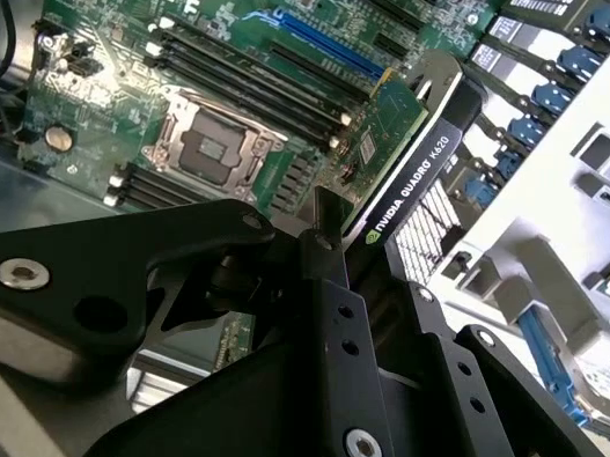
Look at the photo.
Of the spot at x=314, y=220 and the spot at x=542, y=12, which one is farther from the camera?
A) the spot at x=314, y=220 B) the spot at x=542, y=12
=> B)
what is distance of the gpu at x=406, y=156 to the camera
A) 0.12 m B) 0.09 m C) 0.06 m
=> A)
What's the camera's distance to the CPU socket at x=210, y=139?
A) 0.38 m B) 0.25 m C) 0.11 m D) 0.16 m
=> A)
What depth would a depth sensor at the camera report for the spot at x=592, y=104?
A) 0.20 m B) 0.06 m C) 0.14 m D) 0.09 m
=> A)
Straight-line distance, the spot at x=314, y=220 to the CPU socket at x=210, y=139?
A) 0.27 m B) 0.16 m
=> A)
